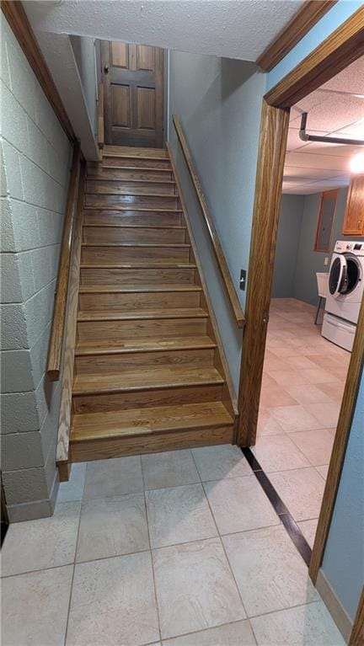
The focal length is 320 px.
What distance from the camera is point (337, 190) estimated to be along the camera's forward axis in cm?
507

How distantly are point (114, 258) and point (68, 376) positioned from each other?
1306 millimetres

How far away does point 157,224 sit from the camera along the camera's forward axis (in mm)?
3250

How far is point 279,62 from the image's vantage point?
140 centimetres

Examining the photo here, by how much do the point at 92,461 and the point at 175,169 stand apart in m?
3.22

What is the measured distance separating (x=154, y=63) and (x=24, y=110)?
4184mm

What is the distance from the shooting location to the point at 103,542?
140cm

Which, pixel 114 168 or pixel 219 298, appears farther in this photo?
pixel 114 168

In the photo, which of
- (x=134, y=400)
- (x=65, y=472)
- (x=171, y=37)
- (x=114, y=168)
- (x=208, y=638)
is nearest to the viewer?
(x=208, y=638)

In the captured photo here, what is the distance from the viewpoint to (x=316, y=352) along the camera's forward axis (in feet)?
12.1

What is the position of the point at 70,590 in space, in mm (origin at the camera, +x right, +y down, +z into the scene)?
(-431, 1034, 1216)

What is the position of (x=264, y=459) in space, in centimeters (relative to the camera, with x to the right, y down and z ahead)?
(51, 84, 195)

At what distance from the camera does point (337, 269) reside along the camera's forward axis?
12.6 feet

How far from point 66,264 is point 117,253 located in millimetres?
1149

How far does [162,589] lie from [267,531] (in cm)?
54

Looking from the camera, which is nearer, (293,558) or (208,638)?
(208,638)

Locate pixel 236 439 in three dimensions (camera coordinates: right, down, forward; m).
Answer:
(0.35, 0.75, 2.04)

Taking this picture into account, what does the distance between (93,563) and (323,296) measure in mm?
4235

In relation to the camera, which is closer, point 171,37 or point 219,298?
point 171,37

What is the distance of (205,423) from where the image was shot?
2002mm

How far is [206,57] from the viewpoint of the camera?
2.56m

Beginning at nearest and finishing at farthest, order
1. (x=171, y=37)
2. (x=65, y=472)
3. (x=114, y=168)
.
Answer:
1. (x=171, y=37)
2. (x=65, y=472)
3. (x=114, y=168)

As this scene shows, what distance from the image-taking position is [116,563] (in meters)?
1.32
